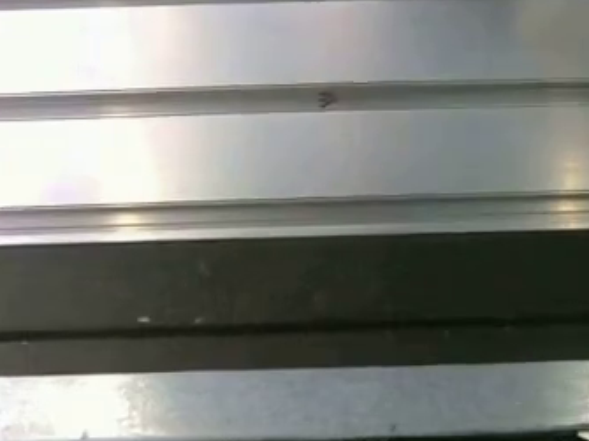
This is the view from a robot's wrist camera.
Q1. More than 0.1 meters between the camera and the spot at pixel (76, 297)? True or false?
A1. false

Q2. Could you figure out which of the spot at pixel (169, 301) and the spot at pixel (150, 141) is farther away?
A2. the spot at pixel (150, 141)

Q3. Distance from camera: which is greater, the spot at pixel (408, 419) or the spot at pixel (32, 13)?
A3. the spot at pixel (32, 13)

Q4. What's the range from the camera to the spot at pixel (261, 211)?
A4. 0.244 meters

